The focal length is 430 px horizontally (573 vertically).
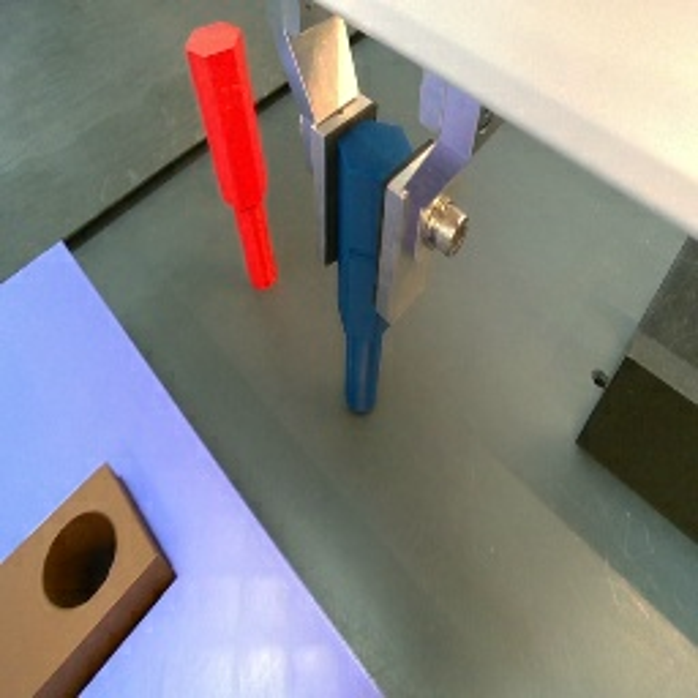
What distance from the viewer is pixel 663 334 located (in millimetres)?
198

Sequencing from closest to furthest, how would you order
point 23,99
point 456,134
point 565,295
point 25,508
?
1. point 456,134
2. point 25,508
3. point 565,295
4. point 23,99

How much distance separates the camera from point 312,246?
255mm

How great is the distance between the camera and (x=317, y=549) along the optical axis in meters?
0.172

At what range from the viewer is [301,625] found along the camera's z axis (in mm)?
110

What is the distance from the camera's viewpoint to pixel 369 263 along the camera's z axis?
0.479ft

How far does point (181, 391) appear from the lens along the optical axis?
0.212 meters

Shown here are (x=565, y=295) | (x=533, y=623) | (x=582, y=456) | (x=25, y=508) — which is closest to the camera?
(x=25, y=508)

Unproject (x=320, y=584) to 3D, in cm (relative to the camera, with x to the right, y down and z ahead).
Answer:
(-0.8, 6.8, 16.6)

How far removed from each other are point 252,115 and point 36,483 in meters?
0.132

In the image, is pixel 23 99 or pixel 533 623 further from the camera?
pixel 23 99

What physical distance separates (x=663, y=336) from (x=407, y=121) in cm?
19.4

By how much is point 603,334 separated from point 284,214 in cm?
18.6

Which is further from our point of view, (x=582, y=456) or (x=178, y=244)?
(x=178, y=244)

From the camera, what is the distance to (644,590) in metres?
0.158

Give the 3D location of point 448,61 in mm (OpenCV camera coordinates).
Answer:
(19, -38, 75)

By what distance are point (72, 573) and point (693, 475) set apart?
207 millimetres

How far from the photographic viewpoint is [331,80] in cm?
13.4

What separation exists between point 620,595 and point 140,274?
26.4 cm

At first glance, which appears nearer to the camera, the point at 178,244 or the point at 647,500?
the point at 647,500

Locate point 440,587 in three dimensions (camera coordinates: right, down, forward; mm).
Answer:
(38, 68, 163)

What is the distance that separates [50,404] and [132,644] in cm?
7.4

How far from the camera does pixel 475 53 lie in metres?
0.071
